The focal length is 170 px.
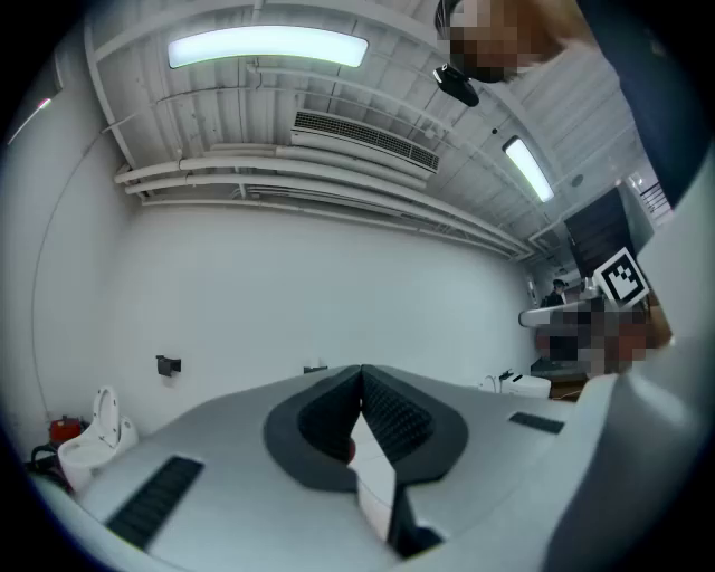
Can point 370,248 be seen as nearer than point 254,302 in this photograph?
No

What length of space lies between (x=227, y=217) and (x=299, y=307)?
109.1 cm

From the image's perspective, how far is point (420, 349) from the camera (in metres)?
1.437

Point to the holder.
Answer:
[315, 368]

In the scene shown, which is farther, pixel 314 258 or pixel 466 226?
pixel 466 226

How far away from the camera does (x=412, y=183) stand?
4.414 ft

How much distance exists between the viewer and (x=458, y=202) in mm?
1892

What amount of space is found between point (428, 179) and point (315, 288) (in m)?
1.633

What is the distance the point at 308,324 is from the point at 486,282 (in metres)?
2.477

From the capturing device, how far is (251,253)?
1.234 metres

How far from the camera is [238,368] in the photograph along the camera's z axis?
3.102 ft

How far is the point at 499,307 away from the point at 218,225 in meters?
3.612

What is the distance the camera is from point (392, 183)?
50.88 inches

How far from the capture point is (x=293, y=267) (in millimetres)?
1311

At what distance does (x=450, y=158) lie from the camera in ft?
4.305

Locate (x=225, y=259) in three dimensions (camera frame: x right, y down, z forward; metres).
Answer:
(-1.072, -0.195, 1.141)

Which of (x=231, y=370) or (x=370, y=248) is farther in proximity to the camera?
(x=370, y=248)

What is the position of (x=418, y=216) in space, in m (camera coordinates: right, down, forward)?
(0.694, -0.786, 1.809)
